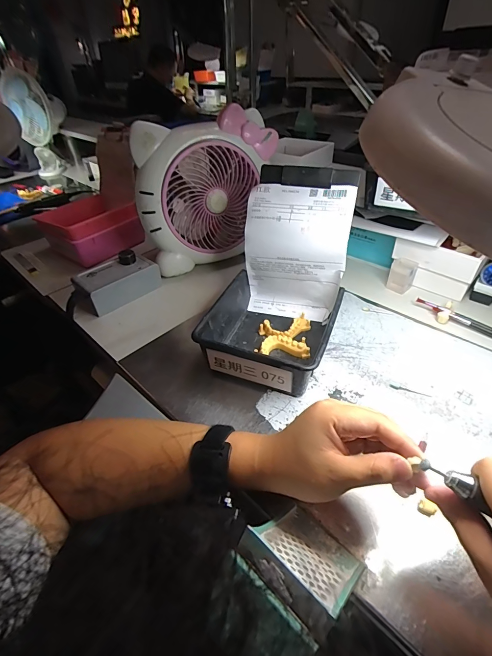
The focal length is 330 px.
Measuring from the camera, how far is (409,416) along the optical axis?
0.391 meters

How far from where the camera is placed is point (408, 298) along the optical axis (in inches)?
22.69

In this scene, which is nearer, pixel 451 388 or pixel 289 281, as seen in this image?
pixel 451 388

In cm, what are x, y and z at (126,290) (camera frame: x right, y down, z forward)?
(-21.4, -6.7, 59.5)

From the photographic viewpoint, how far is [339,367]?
455 millimetres

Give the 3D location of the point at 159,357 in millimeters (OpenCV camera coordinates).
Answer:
(-127, 43, 490)

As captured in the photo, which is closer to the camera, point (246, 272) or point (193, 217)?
point (246, 272)

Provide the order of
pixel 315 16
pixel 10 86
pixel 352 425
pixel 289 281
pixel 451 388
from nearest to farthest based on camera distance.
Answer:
pixel 352 425, pixel 451 388, pixel 289 281, pixel 10 86, pixel 315 16

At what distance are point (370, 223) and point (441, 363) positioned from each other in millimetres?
277

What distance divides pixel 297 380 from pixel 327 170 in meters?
0.284

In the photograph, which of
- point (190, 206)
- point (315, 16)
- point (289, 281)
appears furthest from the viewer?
point (315, 16)

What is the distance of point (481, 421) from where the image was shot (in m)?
0.381

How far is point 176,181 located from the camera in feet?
1.904

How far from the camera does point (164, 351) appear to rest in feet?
1.619

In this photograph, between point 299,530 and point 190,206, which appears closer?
point 299,530

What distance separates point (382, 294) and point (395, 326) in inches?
3.53

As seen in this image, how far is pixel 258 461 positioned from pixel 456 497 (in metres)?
0.148

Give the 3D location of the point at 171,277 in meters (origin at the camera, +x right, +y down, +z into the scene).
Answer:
(-0.145, -0.099, 0.650)

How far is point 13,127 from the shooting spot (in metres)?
0.999

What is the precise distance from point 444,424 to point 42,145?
1.588 metres

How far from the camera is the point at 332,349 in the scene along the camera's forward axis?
0.483 m

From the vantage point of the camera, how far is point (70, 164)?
1460 millimetres

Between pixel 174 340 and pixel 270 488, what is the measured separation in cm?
28.0
